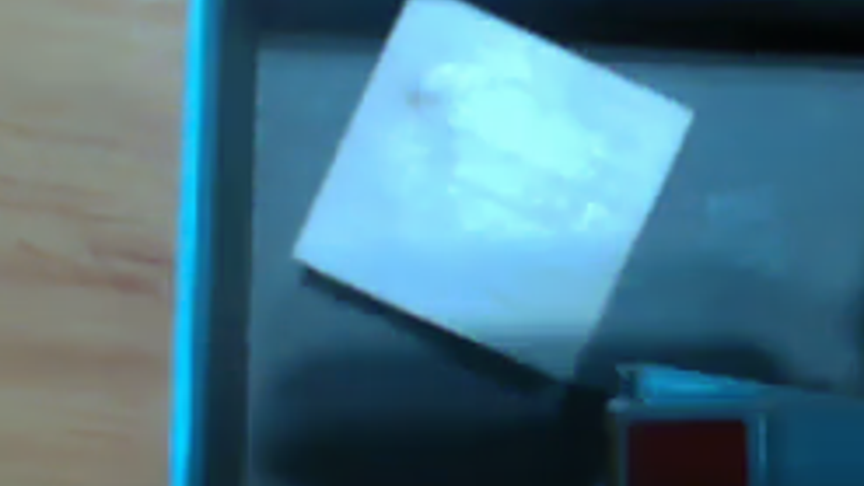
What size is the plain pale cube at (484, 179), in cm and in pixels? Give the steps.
Physical size ≈ 4.8 cm
Opposite edges: (351, 119), (631, 247)
Apparent size = √((631 - 351)² + (247 - 119)²) = 308 px
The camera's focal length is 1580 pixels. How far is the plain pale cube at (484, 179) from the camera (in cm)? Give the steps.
Depth = focal length × physical size / apparent size = 1580 × 4.8 / 308 = 24.6 cm
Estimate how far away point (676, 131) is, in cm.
25.2
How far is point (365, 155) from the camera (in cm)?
24.7
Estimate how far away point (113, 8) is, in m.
0.30
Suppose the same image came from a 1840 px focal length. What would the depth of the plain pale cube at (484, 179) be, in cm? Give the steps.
Depth = focal length × physical size / apparent size = 1840 × 4.8 / 308 = 28.7 cm
